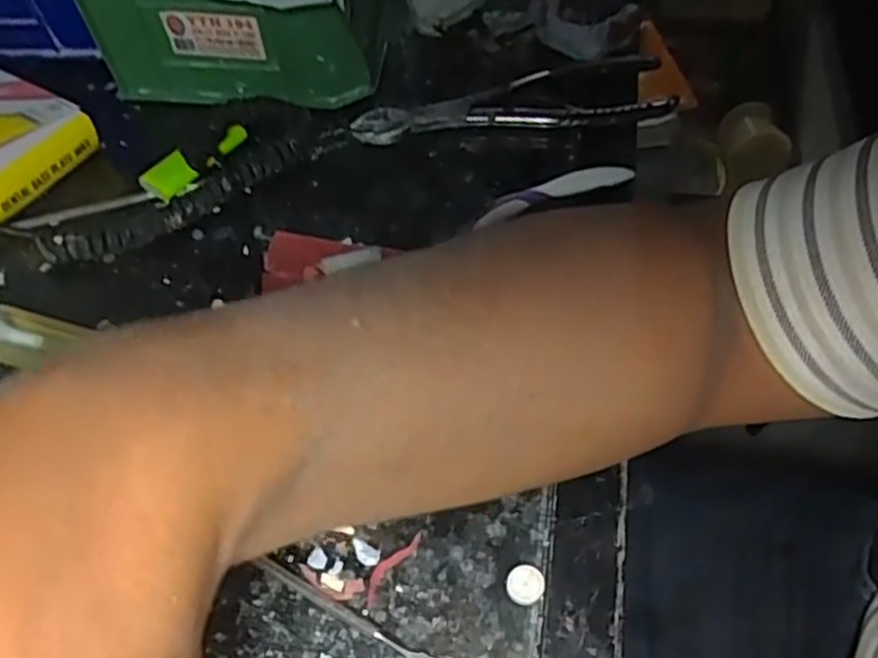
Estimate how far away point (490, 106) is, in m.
0.461
